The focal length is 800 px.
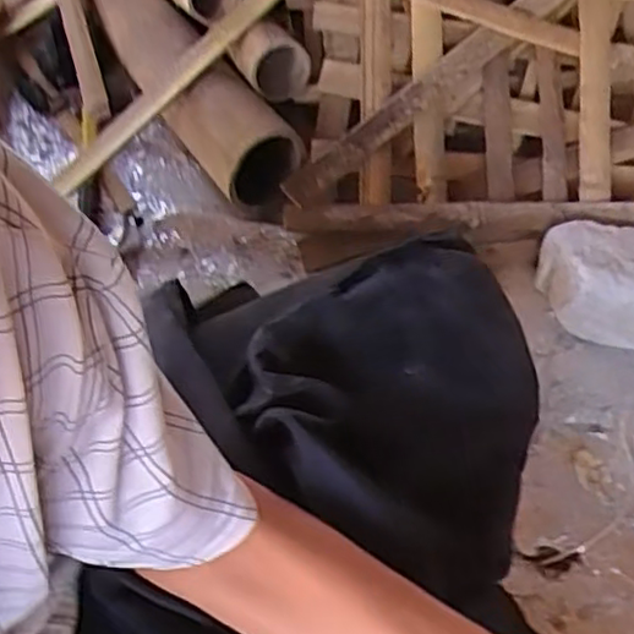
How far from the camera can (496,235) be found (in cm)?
88.4

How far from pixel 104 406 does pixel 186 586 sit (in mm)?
199

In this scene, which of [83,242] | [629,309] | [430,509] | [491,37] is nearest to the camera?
[83,242]

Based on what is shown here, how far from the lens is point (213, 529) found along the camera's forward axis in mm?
426

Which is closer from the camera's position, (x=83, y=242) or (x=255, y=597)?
(x=83, y=242)

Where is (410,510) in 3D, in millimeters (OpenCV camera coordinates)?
(62, 128, 526)

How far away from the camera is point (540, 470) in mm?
731

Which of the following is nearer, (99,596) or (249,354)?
(99,596)

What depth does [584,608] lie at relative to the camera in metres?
0.66

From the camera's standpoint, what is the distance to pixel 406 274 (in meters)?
0.62

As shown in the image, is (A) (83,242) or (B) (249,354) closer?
(A) (83,242)

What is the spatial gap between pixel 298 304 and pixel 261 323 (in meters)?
0.03

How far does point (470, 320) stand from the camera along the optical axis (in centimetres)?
63.2

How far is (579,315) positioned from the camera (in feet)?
2.63

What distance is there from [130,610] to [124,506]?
0.14 m

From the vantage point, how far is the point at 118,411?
0.32m

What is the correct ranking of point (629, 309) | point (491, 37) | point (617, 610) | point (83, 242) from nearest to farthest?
point (83, 242) < point (617, 610) < point (629, 309) < point (491, 37)

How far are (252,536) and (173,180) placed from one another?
0.58 meters

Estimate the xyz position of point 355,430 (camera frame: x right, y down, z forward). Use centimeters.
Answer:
(2.6, 7.5, 53.3)

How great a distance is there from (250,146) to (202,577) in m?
0.51

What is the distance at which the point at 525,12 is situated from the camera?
2.992 feet

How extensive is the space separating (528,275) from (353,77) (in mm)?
304

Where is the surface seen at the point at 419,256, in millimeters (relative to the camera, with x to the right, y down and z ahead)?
(81, -48, 632)
